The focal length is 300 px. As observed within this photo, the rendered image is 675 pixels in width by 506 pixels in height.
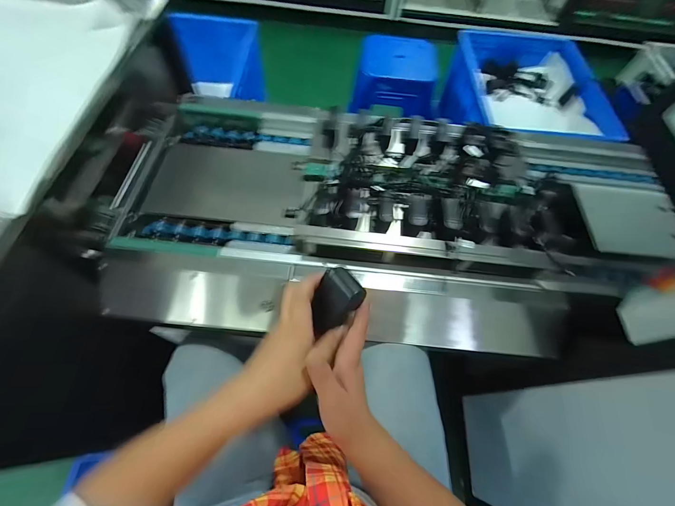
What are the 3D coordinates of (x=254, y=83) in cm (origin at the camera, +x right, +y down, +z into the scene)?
(-31.9, -64.7, 116.6)

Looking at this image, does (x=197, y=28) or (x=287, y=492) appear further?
(x=197, y=28)

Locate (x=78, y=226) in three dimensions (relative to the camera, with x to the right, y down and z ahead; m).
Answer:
(-0.473, -0.049, 0.555)

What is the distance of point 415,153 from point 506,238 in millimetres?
265

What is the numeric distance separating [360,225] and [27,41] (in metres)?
0.67

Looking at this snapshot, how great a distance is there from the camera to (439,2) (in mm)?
1944

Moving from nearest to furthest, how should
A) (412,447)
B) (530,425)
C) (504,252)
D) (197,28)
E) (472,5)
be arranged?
(412,447), (504,252), (530,425), (197,28), (472,5)

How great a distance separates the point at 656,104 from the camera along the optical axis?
0.43m

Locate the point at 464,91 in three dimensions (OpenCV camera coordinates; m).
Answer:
(0.444, -0.566, 1.068)

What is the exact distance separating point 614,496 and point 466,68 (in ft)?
3.90

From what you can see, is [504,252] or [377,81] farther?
[377,81]

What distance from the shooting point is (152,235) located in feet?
1.97

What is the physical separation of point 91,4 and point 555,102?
1340 millimetres

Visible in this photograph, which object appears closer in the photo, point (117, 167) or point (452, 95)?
point (117, 167)

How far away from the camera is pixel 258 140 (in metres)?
0.73

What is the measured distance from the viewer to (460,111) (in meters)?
1.10

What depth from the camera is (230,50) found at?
3.580ft

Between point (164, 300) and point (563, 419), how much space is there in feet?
2.51

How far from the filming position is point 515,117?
3.599ft

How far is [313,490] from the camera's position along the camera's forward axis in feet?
0.96

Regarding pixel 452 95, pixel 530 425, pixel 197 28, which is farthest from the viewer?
pixel 452 95

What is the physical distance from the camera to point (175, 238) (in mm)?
601

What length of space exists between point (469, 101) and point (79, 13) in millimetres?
1036
